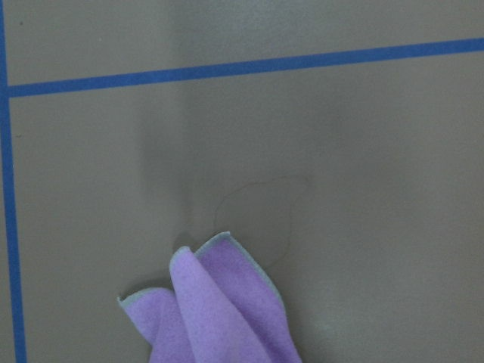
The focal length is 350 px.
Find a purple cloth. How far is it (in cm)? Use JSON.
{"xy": [224, 314], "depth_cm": 23.5}
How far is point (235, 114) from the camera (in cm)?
27.8
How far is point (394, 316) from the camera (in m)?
0.269
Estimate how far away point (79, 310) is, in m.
0.291
